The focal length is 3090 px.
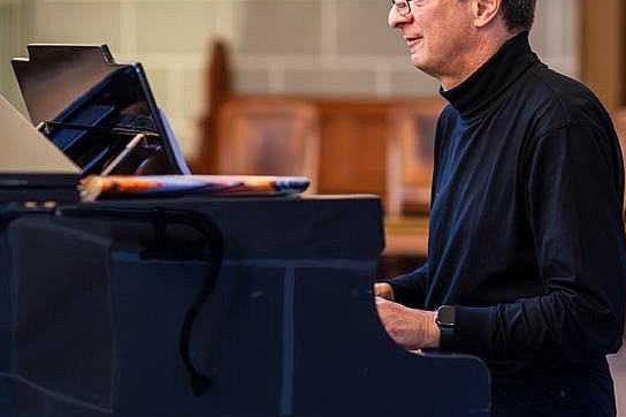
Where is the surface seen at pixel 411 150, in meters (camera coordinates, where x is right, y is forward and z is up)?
(0.42, 13.12, 0.25)

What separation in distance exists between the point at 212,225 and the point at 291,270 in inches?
5.7

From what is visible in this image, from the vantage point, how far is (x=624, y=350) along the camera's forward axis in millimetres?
12834

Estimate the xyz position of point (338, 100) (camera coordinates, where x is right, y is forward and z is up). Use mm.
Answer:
(128, 15310, 532)

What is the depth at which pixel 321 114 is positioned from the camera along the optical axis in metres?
15.2

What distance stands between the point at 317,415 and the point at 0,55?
12.2m

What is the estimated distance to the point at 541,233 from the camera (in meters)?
4.69

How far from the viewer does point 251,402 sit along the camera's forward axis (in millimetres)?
4114

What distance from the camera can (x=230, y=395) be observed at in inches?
161

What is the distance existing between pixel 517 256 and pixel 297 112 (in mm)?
9036

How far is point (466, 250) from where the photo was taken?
4.89 metres

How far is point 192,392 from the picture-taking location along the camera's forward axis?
4.07 metres

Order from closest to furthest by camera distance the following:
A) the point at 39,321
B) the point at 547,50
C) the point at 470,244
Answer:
the point at 39,321 → the point at 470,244 → the point at 547,50

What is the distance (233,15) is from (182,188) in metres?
11.8

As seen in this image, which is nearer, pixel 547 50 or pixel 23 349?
pixel 23 349

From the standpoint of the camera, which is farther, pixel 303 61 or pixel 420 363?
pixel 303 61

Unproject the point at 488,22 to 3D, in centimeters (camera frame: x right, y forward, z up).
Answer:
(28, 493, 30)

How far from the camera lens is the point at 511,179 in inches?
189

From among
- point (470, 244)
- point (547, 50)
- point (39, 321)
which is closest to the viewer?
point (39, 321)

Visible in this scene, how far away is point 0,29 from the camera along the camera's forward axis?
1627cm

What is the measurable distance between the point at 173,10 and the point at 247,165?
245 cm

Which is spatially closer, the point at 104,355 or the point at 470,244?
the point at 104,355

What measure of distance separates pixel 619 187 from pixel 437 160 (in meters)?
0.60
